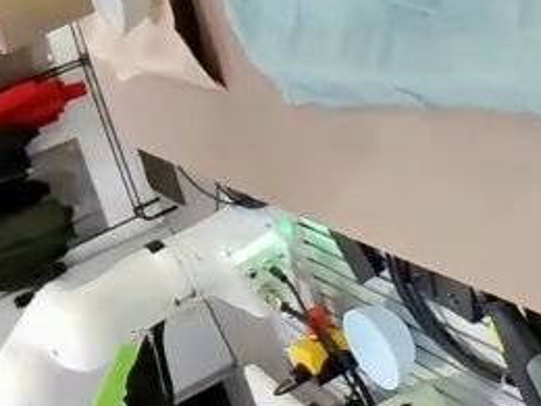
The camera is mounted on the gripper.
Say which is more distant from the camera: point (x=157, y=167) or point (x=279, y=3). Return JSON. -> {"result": "point (x=157, y=167)"}
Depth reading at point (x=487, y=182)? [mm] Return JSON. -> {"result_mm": 445}
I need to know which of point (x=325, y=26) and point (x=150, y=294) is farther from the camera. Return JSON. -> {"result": "point (x=150, y=294)"}
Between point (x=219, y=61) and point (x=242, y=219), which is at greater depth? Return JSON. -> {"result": "point (x=242, y=219)"}
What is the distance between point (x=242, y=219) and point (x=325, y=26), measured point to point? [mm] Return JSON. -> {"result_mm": 676}
